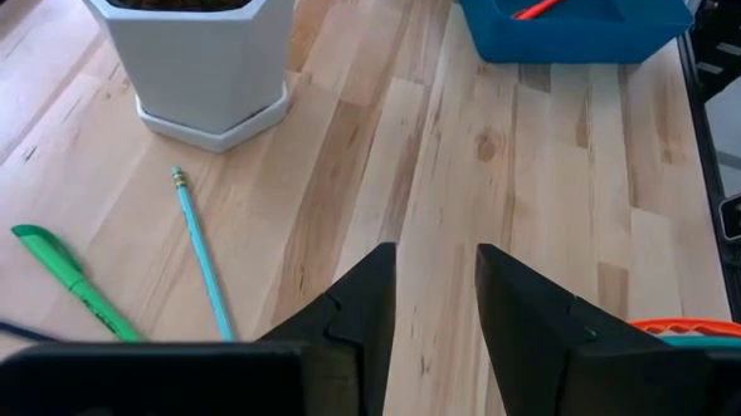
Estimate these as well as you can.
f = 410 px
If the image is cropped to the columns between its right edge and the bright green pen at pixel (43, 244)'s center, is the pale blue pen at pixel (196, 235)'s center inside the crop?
yes
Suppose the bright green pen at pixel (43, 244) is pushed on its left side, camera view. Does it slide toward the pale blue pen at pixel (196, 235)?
yes
